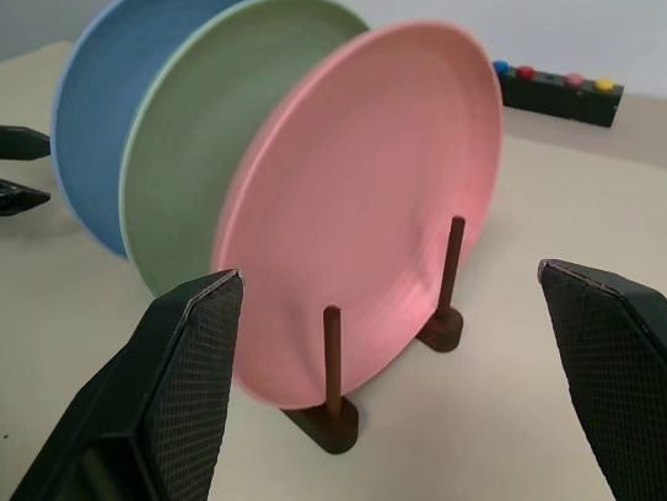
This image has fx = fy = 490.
Along the viewing direction, how far away is the pink plate located at x=361, y=209? Answer in a sentence.
From the viewpoint of this photo, the pink plate located at x=361, y=209 is 9.9 inches away.
Tell me the distance between the camera and pixel x=421, y=214. Tell me briefly.
The depth of pixel x=421, y=214 is 11.6 inches.
what is distance of pixel x=408, y=222 to the camera
Tell me briefly.
Looking through the camera, pixel x=408, y=222 is about 11.3 inches away.
